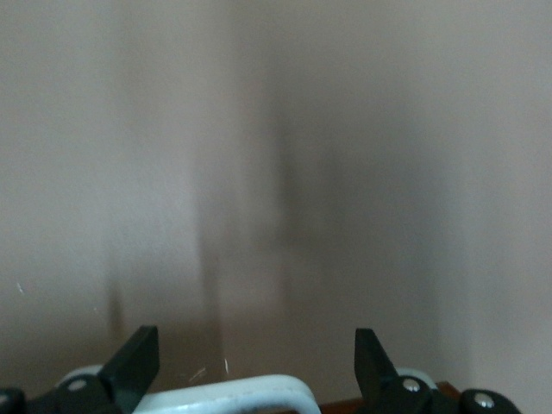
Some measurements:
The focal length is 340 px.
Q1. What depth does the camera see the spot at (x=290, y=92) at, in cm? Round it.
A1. about 27 centimetres

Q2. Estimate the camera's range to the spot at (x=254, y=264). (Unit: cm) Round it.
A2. about 27 centimetres

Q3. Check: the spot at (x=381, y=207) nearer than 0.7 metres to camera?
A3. yes

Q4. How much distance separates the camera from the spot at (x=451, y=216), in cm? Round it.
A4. about 29 centimetres

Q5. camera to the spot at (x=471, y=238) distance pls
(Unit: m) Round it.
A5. about 0.29 metres

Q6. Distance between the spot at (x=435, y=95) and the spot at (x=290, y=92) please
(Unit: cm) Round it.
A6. about 13 centimetres

